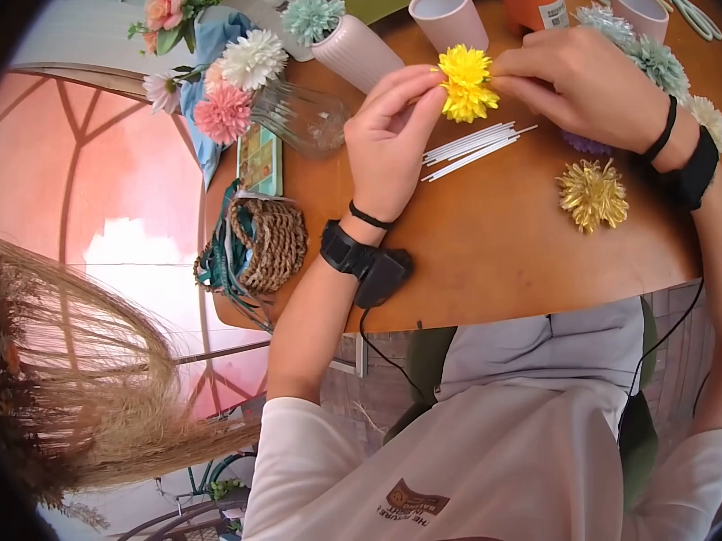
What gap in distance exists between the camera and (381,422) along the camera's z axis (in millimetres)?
1141

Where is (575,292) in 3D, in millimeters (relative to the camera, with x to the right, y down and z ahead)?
(186, 21, 187)

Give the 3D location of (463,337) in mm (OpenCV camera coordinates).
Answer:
(197, 132, 503)

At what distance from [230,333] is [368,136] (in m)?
0.993

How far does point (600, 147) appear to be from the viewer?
0.143 m

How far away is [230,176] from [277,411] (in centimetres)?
50.5

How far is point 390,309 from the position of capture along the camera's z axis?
297 mm

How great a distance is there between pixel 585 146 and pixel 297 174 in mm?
367

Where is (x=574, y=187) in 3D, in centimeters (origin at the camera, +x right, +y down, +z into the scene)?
(16.9, -6.7, 16.5)

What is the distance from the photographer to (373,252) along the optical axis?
26.6 cm

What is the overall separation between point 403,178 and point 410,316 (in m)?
0.142

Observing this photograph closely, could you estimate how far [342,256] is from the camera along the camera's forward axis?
261mm

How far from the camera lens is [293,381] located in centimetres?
31.3

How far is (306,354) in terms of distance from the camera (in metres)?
0.309

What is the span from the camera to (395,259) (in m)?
0.254

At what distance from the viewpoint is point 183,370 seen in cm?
68.2

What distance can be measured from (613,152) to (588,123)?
3.54 inches

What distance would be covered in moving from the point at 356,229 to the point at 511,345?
0.355m
